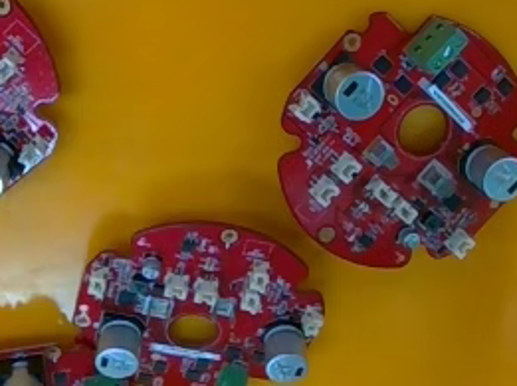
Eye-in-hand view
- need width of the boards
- Around 9.0 centimeters, I'd say.
